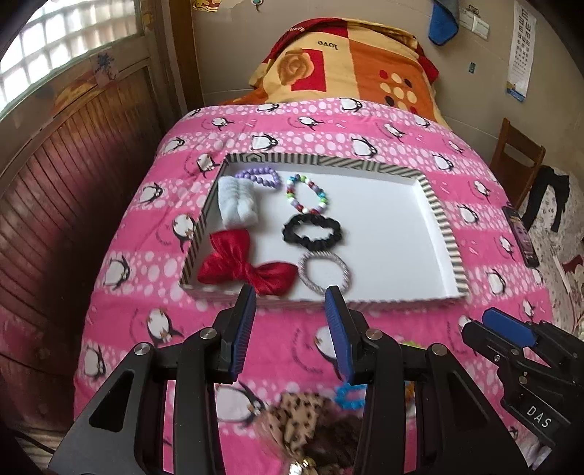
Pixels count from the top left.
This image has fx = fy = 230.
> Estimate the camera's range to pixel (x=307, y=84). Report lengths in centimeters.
46.0 centimeters
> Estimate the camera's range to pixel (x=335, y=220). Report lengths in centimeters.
28.8 centimeters
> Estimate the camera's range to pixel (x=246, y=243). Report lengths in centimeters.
25.8 centimeters
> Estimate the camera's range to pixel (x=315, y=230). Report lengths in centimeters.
29.1 centimeters
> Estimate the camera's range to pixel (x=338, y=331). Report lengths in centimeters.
8.7 centimeters
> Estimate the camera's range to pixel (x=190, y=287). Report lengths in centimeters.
20.3 centimeters
